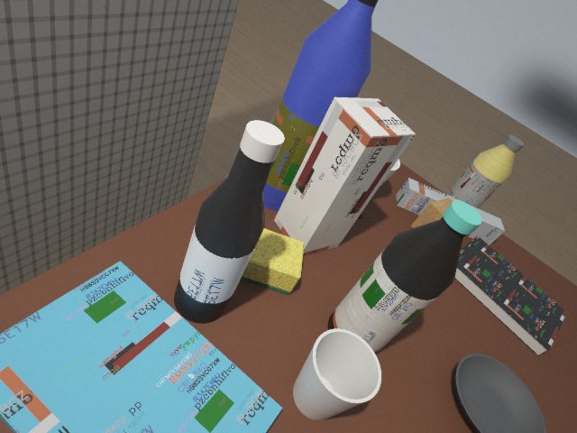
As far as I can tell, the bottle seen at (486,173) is 700mm from the camera.
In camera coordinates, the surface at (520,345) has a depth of 584mm.
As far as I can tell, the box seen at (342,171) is 453mm from the camera.
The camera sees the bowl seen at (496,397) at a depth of 494mm.
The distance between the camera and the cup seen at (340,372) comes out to 412mm.
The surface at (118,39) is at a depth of 728mm.
